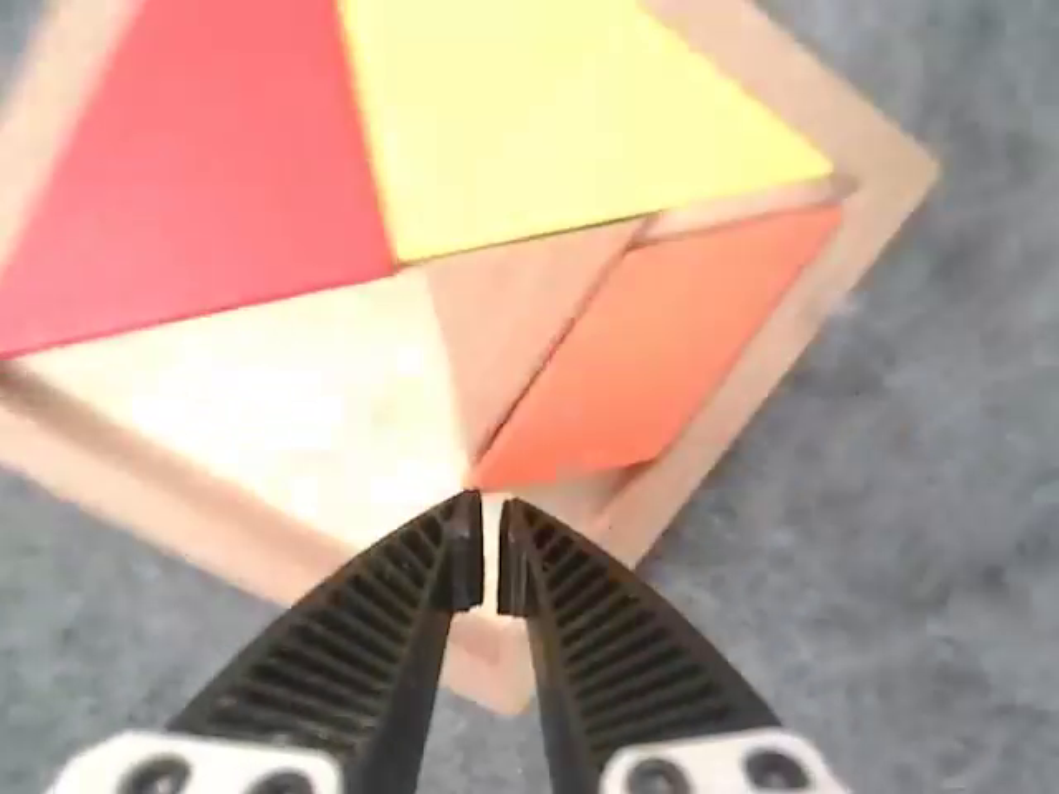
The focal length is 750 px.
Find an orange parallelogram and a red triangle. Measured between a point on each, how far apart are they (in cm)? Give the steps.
Orange parallelogram: pixel (662, 348), depth ≈ 12.6 cm
Red triangle: pixel (201, 166), depth ≈ 11.2 cm
Gap across the image ≈ 7.6 cm
Depth gap = 12.6 − 11.2 = 1.4 cm
Total distance = √(gap across the image² + depth gap²) = √(7.6² + 1.4²) = 7.7 cm
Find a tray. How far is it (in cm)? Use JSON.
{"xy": [877, 166], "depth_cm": 12.1}
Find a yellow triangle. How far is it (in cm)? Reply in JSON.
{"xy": [546, 116], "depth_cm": 11.4}
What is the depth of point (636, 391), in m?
0.13
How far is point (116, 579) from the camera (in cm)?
14.0
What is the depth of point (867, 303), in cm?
13.3
